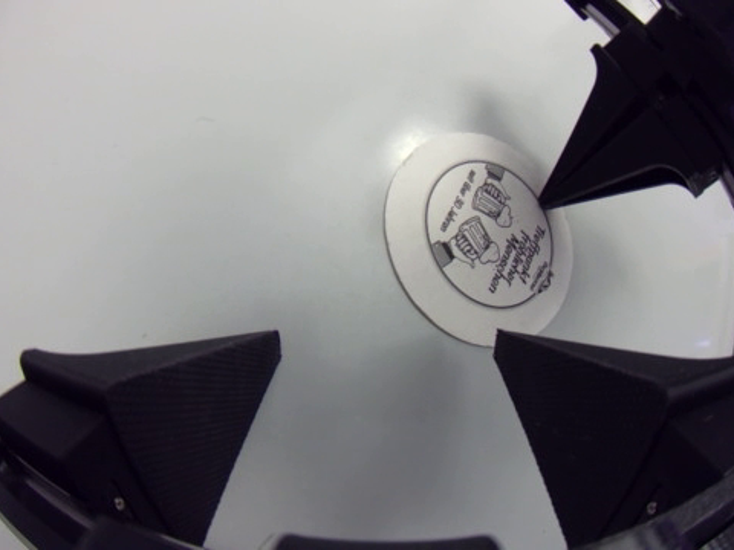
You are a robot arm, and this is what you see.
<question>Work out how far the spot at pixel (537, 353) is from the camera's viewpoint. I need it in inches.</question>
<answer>The camera is 3.3 inches from the spot at pixel (537, 353).</answer>
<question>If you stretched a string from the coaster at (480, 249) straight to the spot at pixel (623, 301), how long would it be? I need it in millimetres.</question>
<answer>107 millimetres or so.</answer>
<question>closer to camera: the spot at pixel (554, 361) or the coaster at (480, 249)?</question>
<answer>The spot at pixel (554, 361) is closer.</answer>
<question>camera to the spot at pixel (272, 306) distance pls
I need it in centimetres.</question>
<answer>About 12.3 centimetres from the camera.</answer>
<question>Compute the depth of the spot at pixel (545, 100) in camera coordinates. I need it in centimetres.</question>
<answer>Looks like 17.9 centimetres.</answer>
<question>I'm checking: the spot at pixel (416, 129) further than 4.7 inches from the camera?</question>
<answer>Yes</answer>
